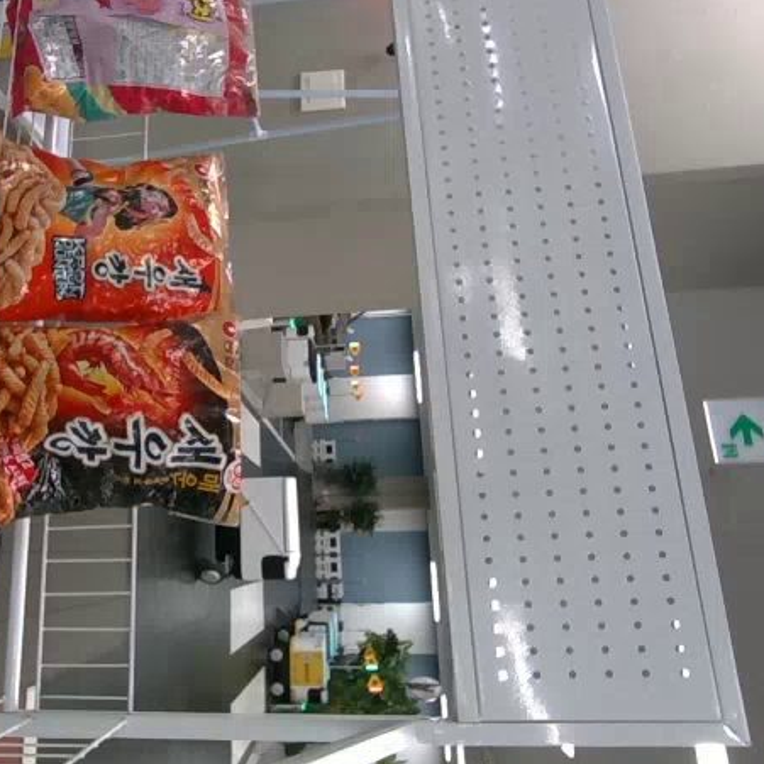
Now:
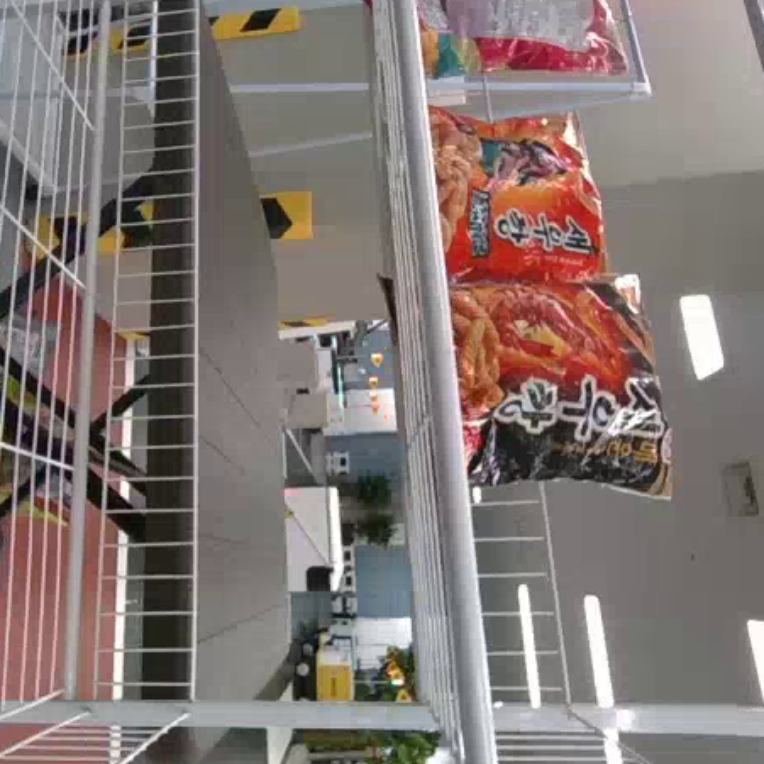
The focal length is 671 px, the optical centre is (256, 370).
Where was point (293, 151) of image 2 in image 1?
[294, 142]
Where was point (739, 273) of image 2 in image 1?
[738, 266]
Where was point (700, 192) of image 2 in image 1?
[702, 186]
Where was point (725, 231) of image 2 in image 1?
[726, 224]
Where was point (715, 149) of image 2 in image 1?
[718, 143]
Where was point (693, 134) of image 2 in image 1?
[696, 127]
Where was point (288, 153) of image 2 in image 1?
[288, 144]
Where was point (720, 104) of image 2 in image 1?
[724, 97]
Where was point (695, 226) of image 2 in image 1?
[696, 219]
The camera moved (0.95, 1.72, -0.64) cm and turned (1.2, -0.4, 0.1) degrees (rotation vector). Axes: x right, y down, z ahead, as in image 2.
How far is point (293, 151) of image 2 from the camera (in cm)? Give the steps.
Same point in image 1: (294, 142)
Lens distortion: small
Corrected for the turn = (294, 142) rotated by (-1.2, 0.4, -0.1) degrees = (298, 157)
Shift in y = 157 − 151 = 6 px, too small to triangulate
Depth by eye ≈ 174.9 cm
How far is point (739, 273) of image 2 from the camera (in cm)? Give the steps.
Same point in image 1: (738, 266)
Lens distortion: small
Corrected for the turn = (738, 266) rotated by (-1.2, 0.4, -0.1) degrees = (743, 279)
Shift in y = 279 − 273 = 6 px, too small to triangulate
Depth by eye ≈ 207.4 cm
